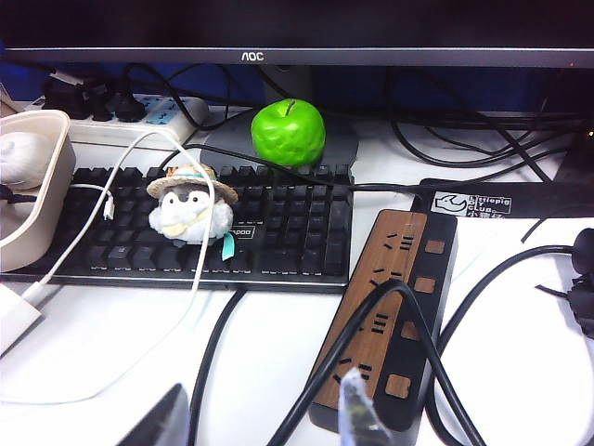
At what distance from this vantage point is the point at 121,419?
0.988ft

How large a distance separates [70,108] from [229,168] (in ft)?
0.99

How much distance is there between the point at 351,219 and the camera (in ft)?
1.28

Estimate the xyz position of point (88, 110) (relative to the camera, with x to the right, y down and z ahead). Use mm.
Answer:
(-297, -155, 590)

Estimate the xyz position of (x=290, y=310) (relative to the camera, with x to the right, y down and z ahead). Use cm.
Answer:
(-1.0, 7.6, 35.8)

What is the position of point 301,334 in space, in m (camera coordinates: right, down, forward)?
(-0.001, 0.090, 0.340)

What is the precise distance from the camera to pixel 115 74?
589 millimetres

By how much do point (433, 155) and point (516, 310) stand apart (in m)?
0.23

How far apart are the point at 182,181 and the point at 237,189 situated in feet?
0.27

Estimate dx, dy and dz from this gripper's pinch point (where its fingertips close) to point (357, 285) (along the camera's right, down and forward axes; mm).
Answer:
(53, 13, 236)

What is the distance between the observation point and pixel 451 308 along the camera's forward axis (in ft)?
1.12

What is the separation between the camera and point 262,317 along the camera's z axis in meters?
0.35

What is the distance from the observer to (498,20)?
0.35 m

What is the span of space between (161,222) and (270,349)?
137 millimetres

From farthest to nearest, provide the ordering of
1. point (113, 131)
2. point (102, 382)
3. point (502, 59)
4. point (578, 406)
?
point (113, 131) → point (502, 59) → point (102, 382) → point (578, 406)

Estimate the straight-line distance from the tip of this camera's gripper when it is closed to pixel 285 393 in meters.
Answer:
0.23

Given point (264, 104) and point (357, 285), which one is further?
point (264, 104)

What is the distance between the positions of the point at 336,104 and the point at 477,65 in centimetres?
24.4

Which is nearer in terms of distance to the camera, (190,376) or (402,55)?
(190,376)

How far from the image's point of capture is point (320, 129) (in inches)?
17.75

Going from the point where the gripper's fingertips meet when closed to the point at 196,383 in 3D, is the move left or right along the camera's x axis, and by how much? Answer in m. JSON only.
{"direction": "left", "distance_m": 0.069}

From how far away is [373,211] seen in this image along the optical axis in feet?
1.45

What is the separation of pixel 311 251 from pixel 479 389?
15.9 centimetres

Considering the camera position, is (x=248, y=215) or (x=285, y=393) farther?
(x=248, y=215)

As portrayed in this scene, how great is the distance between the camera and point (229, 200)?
38.2 centimetres

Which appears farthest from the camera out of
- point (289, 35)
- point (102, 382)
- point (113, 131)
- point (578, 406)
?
point (113, 131)

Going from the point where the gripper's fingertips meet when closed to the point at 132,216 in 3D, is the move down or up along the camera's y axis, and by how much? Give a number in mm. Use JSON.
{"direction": "up", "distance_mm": 43}
